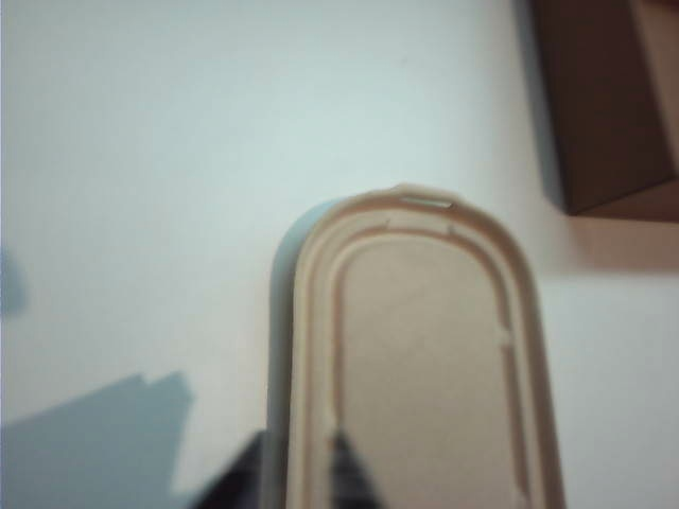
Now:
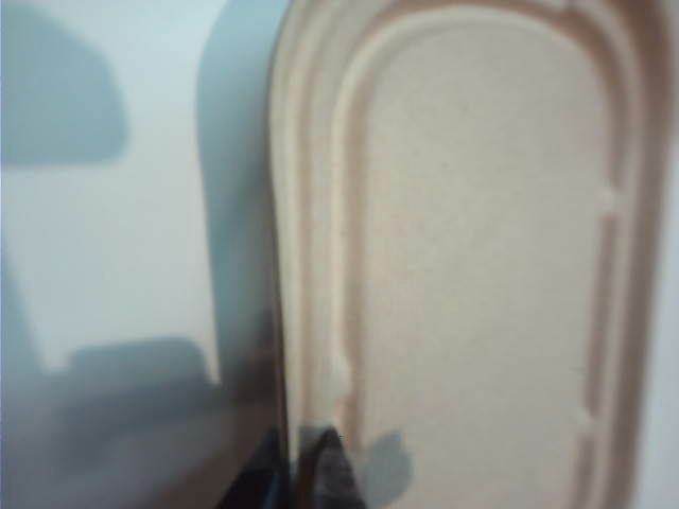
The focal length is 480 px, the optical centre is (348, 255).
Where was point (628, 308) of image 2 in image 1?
[531, 375]
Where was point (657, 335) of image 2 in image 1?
[554, 400]
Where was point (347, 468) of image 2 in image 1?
on the gripper
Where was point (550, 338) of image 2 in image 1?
[479, 385]
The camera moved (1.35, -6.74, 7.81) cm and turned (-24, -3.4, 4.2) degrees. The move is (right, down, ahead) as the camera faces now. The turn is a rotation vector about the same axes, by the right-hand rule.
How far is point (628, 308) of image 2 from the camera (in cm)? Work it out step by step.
Match in image 1: (531, 375)
Lens distortion: small
Corrected for the turn = (531, 375) rotated by (24, 3.4, -4.2) degrees = (564, 156)
Disparity in y = 156 - 308 = -152 px
Pixels from centre = 156 - 255 = -99 px
Depth = (focal length × move down - pixels from centre × move ahead) / disparity = (480 × (-6.74) - (-99) × 7.81) / (-152) = (-3235.2 - (-773.19)) / (-152) = -2462.01 / (-152) = 16.2 cm
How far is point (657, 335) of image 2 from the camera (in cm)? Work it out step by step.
Match in image 1: (554, 400)
Lens distortion: small
Corrected for the turn = (554, 400) rotated by (24, 3.4, -4.2) degrees = (585, 179)
Disparity in y = 179 - 335 = -156 px
Pixels from centre = 179 - 255 = -76 px
Depth = (focal length × move down - pixels from centre × move ahead) / disparity = (480 × (-6.74) - (-76) × 7.81) / (-156) = (-3235.2 - (-593.56)) / (-156) = -2641.64 / (-156) = 16.9 cm
